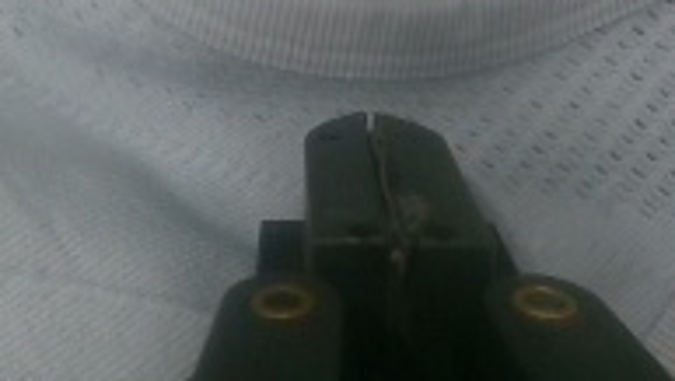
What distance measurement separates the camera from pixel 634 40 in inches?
4.29

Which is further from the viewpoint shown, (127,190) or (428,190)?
(127,190)

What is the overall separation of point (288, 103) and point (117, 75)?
0.087 ft

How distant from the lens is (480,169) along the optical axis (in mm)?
106

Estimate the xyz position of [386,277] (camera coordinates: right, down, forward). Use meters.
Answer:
(0.005, 0.009, 0.078)

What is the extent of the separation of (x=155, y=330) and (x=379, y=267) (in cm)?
3.5

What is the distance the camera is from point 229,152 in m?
0.107

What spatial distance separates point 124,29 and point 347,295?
0.191 ft

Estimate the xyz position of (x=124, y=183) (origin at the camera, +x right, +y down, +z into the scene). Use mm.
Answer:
(-30, -1, 106)

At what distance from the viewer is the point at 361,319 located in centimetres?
7.9

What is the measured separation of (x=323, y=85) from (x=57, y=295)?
0.153ft

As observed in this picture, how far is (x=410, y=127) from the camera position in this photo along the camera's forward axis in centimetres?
9.7

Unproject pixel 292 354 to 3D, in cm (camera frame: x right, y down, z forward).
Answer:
(-0.4, 1.4, 6.6)

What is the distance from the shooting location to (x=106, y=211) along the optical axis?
0.104 meters

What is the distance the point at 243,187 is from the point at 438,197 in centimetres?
3.1

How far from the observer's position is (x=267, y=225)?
0.303 ft

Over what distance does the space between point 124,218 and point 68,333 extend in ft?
0.055

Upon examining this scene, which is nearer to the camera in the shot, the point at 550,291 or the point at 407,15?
the point at 550,291

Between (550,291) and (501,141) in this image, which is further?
(501,141)

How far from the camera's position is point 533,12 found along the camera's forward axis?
0.355 ft

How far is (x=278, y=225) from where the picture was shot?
3.61 inches
